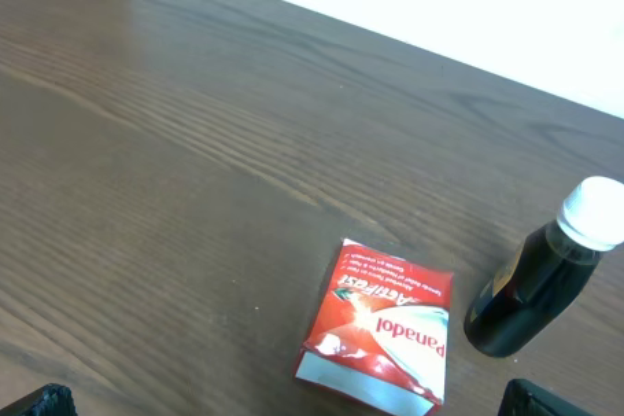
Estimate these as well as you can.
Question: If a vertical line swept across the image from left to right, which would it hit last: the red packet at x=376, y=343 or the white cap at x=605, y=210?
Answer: The white cap.

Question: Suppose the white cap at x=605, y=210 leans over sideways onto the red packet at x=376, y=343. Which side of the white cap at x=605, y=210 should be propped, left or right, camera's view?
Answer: Left.

